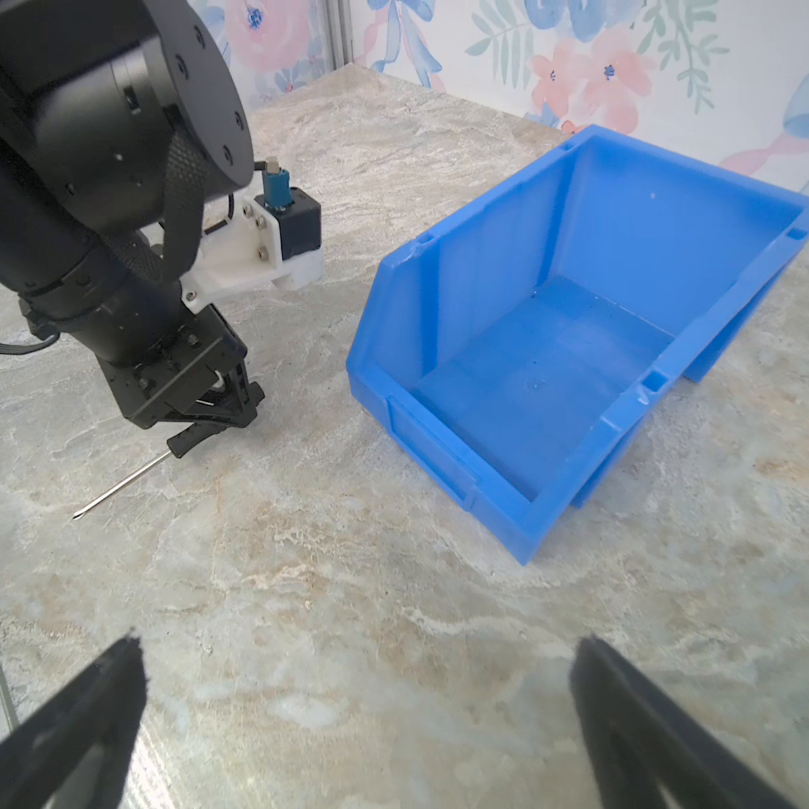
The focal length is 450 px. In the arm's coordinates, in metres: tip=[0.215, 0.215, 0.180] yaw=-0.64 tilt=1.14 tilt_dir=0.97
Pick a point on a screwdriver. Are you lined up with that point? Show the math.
Screwdriver: at (137, 474)
Spot straight below the gripper: (388, 735)
Error right in the picture ~ -0.177 m
Error up in the picture ~ 0.151 m
Picture right, in the arm's axes = (cos(yaw), sin(yaw)) = (cos(-0.64), sin(-0.64)) = (0.802, -0.597)
Picture up, in the arm's axes = (-sin(yaw), cos(yaw)) = (0.597, 0.802)
Move = error right * picture right + error up * picture up = -0.177 * (0.802, -0.597) + 0.151 * (0.597, 0.802) = (-0.052, 0.227) m
Target = tip + move = (0.215, 0.215) + (-0.052, 0.227) = (0.163, 0.442) m
Length of the move = sqrt((-0.052)**2 + 0.227**2) = 0.233 m
Lined up (within 0.02 m)? 0.233 >= 0.02, so no
